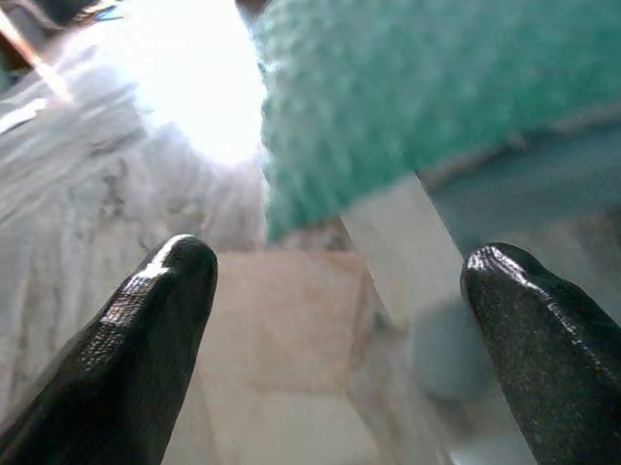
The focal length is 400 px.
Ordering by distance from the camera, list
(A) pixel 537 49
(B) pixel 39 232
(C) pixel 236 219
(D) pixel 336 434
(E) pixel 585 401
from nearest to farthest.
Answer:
(E) pixel 585 401 < (A) pixel 537 49 < (D) pixel 336 434 < (C) pixel 236 219 < (B) pixel 39 232

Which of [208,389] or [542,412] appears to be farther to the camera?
[208,389]

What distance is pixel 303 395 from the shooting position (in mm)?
512

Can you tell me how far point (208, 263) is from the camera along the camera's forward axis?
0.09 m

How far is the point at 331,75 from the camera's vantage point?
0.704 feet

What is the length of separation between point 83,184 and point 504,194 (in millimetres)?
1034

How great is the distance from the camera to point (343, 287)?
0.59 meters

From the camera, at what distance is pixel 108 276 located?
2.545 ft

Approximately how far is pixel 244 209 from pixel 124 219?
0.954 ft

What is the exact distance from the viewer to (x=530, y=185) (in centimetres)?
22.0

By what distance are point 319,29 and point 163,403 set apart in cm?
22.7

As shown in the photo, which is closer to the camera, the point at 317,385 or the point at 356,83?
the point at 356,83

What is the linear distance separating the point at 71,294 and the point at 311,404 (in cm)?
55.4

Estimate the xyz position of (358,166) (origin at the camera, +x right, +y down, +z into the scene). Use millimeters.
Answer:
(24, -33, 203)

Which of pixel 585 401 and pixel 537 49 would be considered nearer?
pixel 585 401

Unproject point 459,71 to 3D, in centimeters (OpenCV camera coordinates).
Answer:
(7.1, -7.7, 18.8)

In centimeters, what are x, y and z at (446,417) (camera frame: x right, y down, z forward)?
(15.2, 20.8, 43.9)

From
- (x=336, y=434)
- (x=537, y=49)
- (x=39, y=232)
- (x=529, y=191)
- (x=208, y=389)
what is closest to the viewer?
(x=537, y=49)

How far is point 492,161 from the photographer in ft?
0.70

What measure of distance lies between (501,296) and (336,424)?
44.9cm

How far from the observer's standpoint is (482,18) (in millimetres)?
191

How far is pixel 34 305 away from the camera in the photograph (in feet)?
2.59
